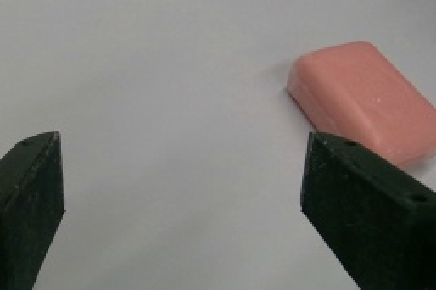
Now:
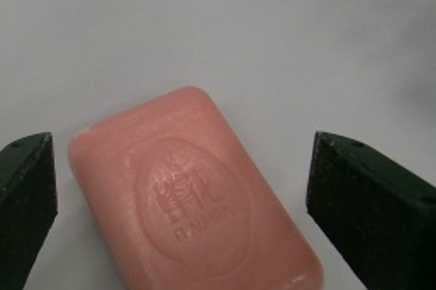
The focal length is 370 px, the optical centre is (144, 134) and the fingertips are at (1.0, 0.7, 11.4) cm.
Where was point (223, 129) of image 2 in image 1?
[385, 61]
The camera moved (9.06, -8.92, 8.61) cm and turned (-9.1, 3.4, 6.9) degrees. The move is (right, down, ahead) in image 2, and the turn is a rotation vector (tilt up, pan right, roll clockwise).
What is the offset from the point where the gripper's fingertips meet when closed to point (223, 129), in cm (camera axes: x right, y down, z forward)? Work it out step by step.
Same point in image 1: (385, 61)
Lens distortion: small
Corrected for the turn = (385, 61) rotated by (9.1, -3.4, -6.9) degrees = (352, -27)
Shift in y = -27 - 129 = -156 px
Pixels from centre = -27 - 134 = -161 px
Depth = (focal length × move down - pixels from centre × move ahead) / shift = (370 × (-8.92) - (-161) × 8.61) / (-156) = (-3300.4 - (-1386.21)) / (-156) = -1914.19 / (-156) = 12.3 cm
Right of the camera = (x - centre x) × depth / focal length = (223 - 144) × 12.3 / 370 = 2.6 cm
Down from the camera = (y - centre y) × depth / focal length = (129 - 134) × 12.3 / 370 = -0.2 cm
Offset = (right, down, depth) - fingertips = (2.6, -0.2, 12.3) - (1.0, 0.7, 11.4) = (1.6, -0.9, 0.9) cm
Between the fingers? maybe
